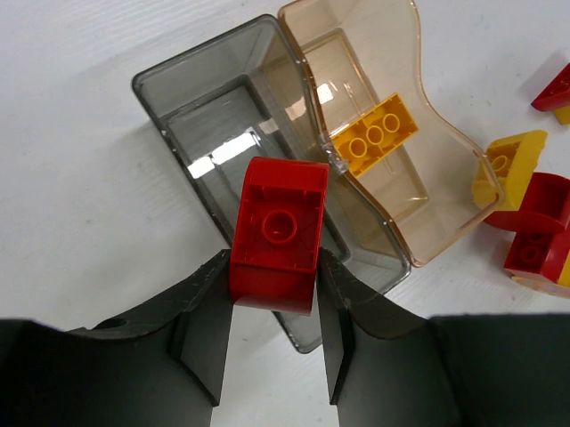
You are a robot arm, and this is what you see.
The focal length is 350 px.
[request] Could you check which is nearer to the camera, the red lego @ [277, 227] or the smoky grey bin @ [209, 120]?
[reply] The red lego is closer.
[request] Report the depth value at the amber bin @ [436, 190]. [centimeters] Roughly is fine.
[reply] Somewhere near 28 cm.
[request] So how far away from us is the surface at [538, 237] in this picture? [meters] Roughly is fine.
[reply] Somewhere near 0.26 m.
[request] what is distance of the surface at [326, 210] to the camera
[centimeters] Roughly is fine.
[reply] About 25 cm from the camera.
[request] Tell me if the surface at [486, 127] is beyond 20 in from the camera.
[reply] No
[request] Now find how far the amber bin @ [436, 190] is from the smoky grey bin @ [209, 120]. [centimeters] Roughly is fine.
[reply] Around 18 cm.
